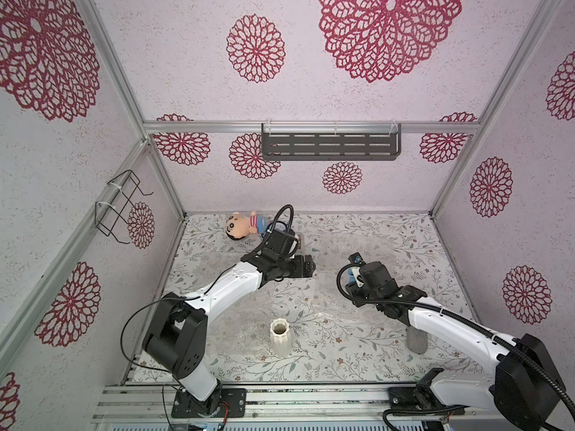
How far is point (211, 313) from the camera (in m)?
0.49
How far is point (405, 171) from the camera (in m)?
1.13
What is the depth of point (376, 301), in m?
0.67
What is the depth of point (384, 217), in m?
1.23
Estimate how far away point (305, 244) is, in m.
1.13
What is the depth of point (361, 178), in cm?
115.5
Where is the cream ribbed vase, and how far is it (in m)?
(281, 343), 0.728 m
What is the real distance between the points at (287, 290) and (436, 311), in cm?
55.3
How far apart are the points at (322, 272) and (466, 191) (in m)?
0.66
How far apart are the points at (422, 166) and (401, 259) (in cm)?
39.3
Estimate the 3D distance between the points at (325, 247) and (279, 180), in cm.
34.5
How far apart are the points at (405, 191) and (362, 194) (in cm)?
19.0
